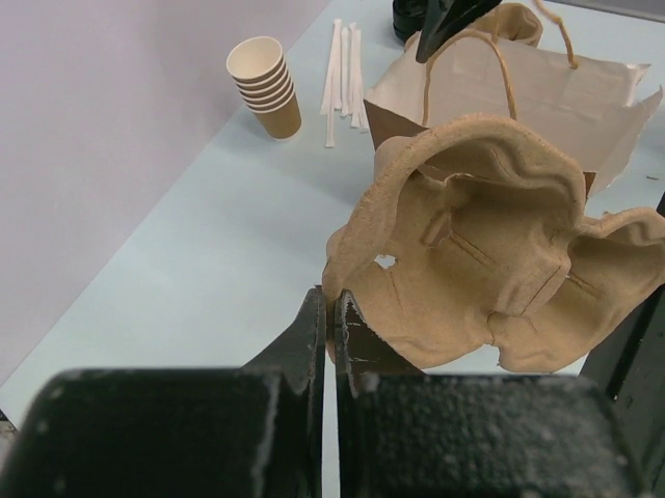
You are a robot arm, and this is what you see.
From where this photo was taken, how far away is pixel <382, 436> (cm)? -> approximately 3.3cm
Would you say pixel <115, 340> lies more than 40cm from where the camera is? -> yes
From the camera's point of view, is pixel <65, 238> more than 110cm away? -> no
